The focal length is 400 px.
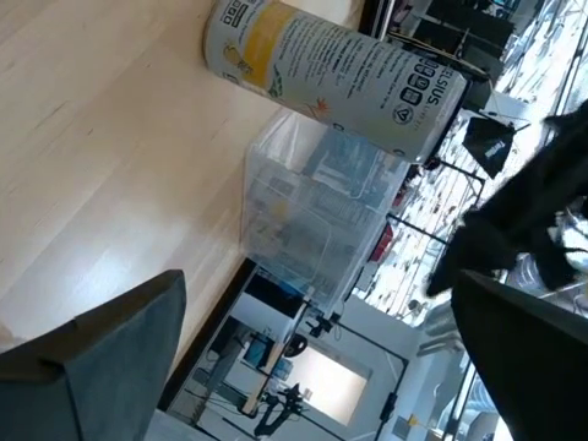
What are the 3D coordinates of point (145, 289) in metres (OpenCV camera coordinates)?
(-0.033, 0.015, 0.088)

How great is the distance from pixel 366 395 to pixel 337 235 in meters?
4.132

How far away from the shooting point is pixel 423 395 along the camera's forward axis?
13.001 feet

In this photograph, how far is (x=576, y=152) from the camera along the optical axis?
37.2 centimetres

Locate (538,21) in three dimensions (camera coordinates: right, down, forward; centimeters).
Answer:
(253.6, -206.7, 412.7)

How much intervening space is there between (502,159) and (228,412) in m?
3.058

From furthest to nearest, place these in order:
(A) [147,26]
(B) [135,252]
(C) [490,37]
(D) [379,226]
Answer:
(C) [490,37]
(D) [379,226]
(B) [135,252]
(A) [147,26]

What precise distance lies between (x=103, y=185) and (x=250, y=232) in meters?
0.289

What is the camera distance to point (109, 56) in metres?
0.184

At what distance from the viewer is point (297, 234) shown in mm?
446

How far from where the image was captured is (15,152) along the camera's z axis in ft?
0.527

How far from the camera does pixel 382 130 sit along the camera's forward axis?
222 mm

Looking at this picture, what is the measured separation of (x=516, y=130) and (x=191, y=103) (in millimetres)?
3470

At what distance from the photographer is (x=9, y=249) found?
18.1cm

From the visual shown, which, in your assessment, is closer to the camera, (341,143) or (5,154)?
(5,154)

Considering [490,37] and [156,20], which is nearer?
[156,20]

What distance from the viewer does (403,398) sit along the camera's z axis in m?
3.995

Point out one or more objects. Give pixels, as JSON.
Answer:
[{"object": "clear bin", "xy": [314, 213]}]
